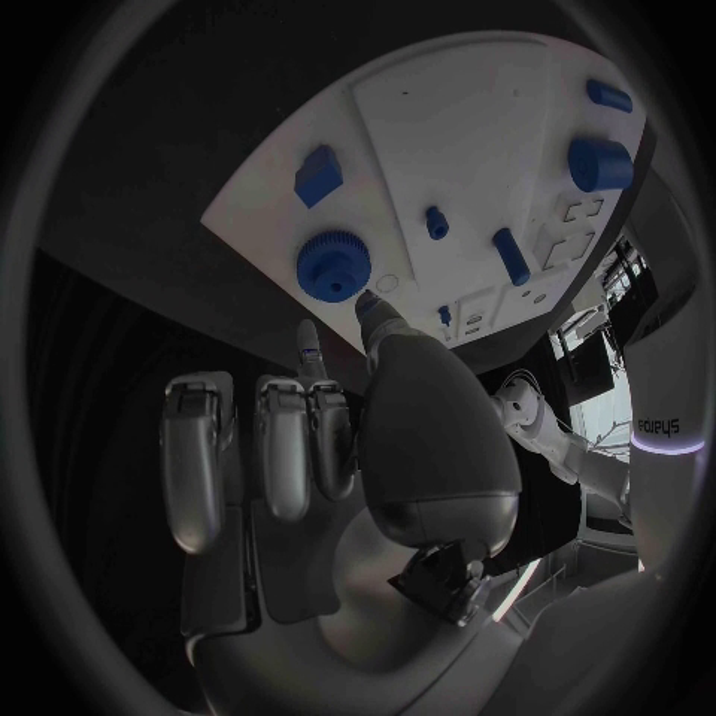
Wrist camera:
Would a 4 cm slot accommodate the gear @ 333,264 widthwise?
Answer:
Nope
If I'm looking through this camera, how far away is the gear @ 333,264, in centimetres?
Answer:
Around 13.9 cm
